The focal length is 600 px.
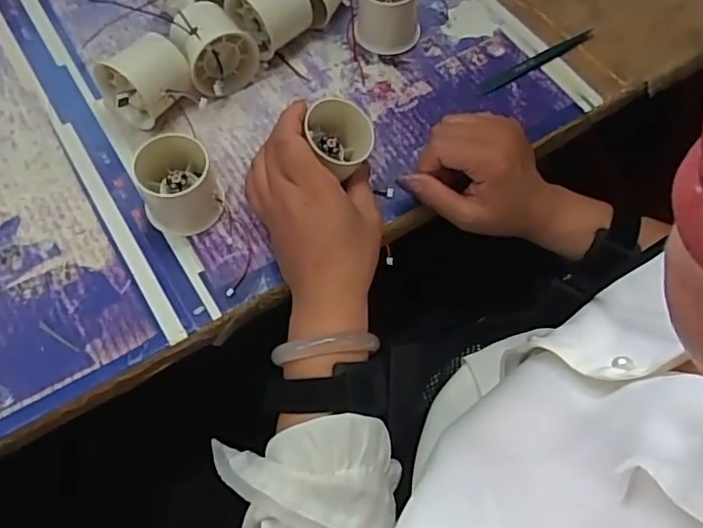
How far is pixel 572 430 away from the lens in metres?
0.263

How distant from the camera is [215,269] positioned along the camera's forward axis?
16.61 inches

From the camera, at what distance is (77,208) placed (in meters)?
0.439

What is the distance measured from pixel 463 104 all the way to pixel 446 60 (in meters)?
0.049

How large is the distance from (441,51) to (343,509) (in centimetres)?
38.0

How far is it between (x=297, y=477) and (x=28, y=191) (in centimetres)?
29.3

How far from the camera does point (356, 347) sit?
375 mm

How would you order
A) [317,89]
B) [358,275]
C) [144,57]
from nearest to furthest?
[358,275], [144,57], [317,89]

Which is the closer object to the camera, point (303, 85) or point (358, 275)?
point (358, 275)

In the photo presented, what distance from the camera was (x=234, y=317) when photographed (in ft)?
1.349

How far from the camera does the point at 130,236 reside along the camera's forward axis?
432mm

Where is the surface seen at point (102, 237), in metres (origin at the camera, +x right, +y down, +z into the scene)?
(-0.179, -0.019, 0.429)

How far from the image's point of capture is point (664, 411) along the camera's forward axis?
21.6 centimetres

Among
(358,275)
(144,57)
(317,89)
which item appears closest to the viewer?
(358,275)

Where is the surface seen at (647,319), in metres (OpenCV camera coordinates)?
(0.149, 0.028, 0.299)

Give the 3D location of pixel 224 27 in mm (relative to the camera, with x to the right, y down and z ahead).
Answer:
(-95, -177, 449)

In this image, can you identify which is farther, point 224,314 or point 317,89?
point 317,89

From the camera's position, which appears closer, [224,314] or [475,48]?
[224,314]

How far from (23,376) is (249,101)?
0.264 m

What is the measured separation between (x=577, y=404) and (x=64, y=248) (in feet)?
1.157

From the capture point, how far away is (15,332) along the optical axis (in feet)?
1.292

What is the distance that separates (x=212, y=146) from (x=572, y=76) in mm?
308

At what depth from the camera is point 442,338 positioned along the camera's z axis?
1.579 feet
